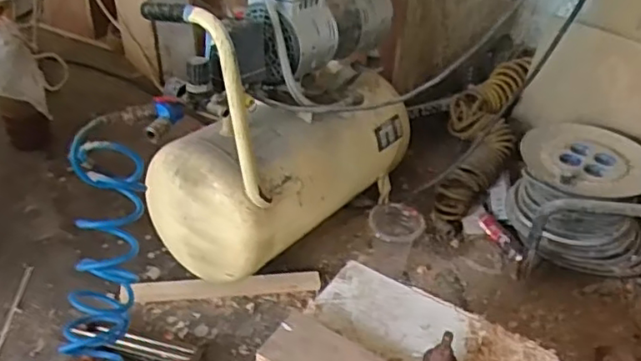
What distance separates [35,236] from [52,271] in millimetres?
95

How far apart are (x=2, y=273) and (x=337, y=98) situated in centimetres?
61.4

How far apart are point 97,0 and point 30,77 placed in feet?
1.260

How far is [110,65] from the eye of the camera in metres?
1.577

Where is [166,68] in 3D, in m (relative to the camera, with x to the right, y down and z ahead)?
(-0.350, -0.253, 1.407)

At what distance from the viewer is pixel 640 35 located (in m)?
1.117

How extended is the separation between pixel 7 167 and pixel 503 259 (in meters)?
0.947

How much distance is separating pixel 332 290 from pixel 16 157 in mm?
807

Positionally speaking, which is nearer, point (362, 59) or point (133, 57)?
point (362, 59)

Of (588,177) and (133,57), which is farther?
(133,57)

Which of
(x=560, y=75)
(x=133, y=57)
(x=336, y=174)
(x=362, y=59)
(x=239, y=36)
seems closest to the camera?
(x=239, y=36)

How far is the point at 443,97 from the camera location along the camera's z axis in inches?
52.23

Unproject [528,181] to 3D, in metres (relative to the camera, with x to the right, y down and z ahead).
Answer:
(0.358, 0.002, 1.078)

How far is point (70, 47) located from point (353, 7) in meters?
0.871

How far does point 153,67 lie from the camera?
1.433 metres

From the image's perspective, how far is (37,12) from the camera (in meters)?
1.479

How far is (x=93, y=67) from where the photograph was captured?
156.8 centimetres

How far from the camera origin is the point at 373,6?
40.39 inches

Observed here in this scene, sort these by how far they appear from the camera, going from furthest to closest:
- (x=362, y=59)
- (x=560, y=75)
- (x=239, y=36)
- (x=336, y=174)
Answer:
(x=560, y=75) → (x=362, y=59) → (x=336, y=174) → (x=239, y=36)

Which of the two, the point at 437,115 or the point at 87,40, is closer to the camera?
the point at 437,115

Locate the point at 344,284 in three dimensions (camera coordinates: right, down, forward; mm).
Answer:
(29, 124, 741)

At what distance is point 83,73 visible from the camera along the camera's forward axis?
5.073 feet

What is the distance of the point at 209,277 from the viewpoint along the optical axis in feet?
3.027
